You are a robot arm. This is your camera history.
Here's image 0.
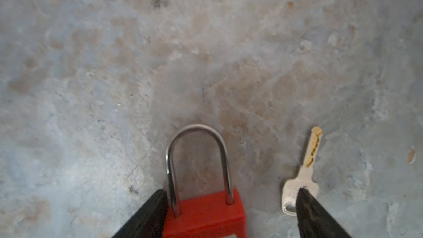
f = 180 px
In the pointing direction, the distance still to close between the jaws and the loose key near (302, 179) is 1.4 cm.
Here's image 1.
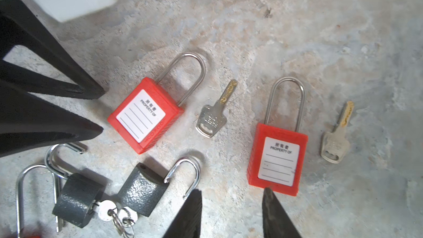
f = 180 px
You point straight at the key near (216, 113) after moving 0.8 cm left and 0.3 cm up.
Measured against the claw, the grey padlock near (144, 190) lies left.
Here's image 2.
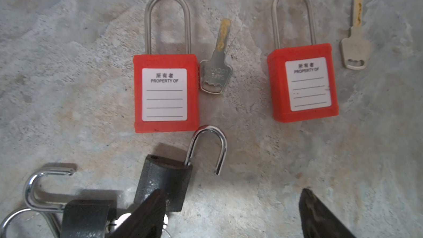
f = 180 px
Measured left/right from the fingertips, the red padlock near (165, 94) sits 3.7 cm left.
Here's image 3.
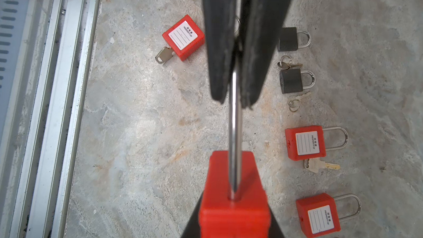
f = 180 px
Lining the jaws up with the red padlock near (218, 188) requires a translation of 0.2 cm left and 3.0 cm up.
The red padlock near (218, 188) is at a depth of 6.6 cm.
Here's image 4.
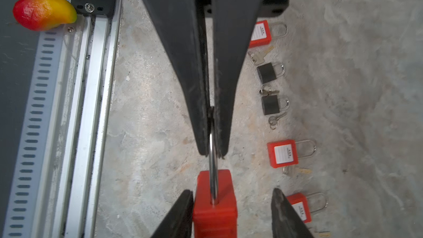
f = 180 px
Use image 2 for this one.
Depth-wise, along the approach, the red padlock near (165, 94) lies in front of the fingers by 3.9 cm.
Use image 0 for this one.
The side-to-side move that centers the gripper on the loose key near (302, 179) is 4.7 cm right.
